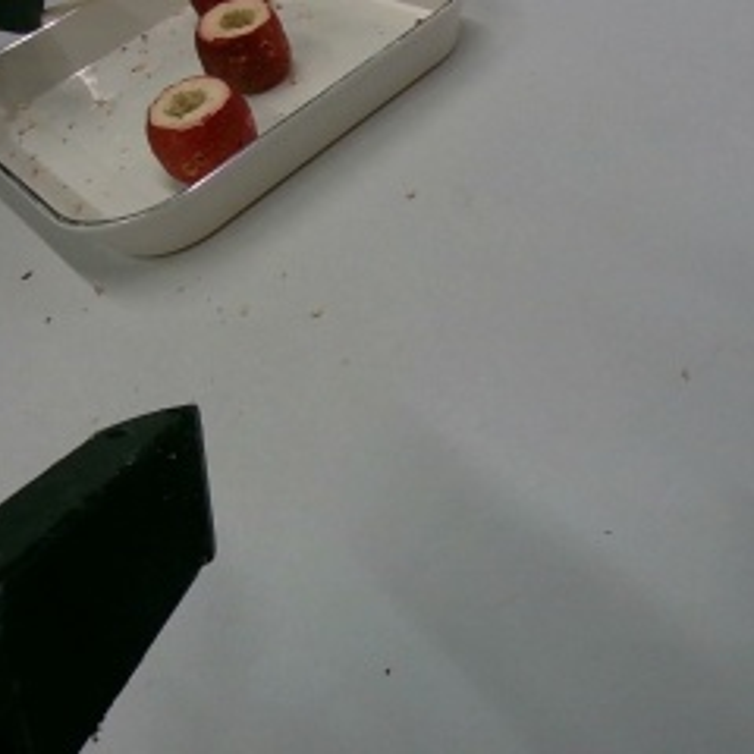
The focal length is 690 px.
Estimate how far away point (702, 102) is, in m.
0.186
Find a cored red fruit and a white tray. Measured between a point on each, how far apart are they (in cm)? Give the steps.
Cored red fruit: at (202, 120), depth ≈ 18.8 cm
White tray: at (45, 108), depth ≈ 25.4 cm
Offset in the image plane ≈ 9.1 cm
Depth offset = 25.4 - 18.8 = 6.6 cm
Total distance = √(offset in the image plane² + depth offset²) = √(9.1² + 6.6²) = 11.2 cm
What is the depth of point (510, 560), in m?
0.120
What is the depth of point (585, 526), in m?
0.121
